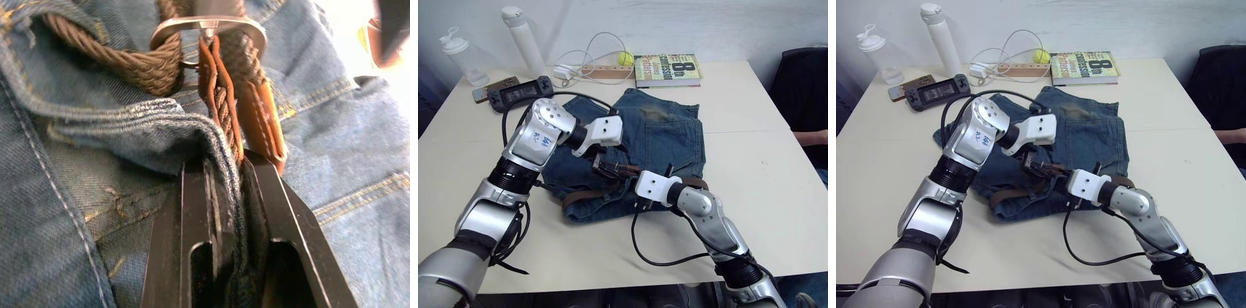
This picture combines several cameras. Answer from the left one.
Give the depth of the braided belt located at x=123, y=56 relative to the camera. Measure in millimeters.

Roughly 90 millimeters from the viewpoint.

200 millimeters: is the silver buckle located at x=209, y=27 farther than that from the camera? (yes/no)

No.

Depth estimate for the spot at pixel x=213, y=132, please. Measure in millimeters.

It's about 74 millimeters away.

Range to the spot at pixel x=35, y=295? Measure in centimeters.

I'd say 7.3 centimeters.

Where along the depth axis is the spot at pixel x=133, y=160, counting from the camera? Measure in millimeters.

I'd say 94 millimeters.

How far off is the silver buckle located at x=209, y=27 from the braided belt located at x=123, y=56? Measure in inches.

approx 1.3 inches

